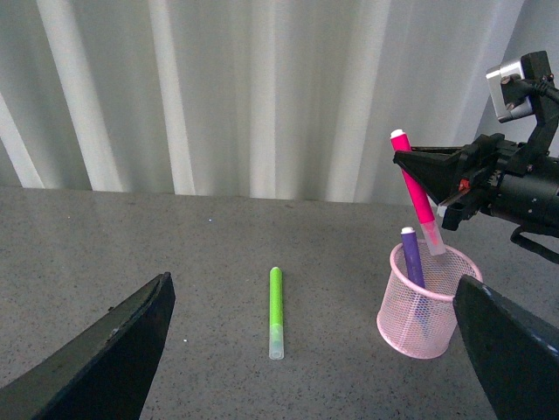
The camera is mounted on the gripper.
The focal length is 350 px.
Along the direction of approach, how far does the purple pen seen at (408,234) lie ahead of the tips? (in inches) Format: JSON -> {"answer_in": 9.2}
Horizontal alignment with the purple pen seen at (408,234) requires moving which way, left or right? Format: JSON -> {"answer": "right"}
